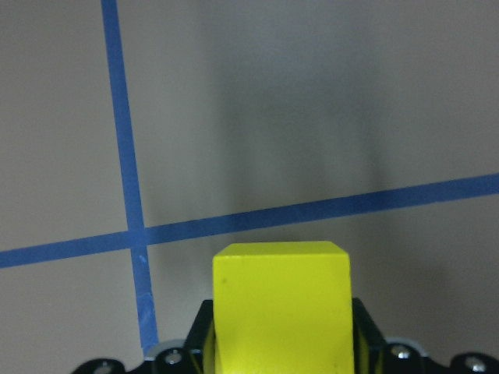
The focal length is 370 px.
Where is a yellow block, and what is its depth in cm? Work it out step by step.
Location: (283, 294)
Endpoints: (214, 310), (351, 307)
Apparent span = √((351 − 214)² + (310 − 307)²) = 137 px
Real span ≈ 5.2 cm
Depth = focal length × real span ÷ apparent span = 370 × 5.2 ÷ 137 = 14.0 cm
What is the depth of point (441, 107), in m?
0.198
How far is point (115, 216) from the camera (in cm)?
22.2
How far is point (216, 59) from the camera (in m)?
0.216
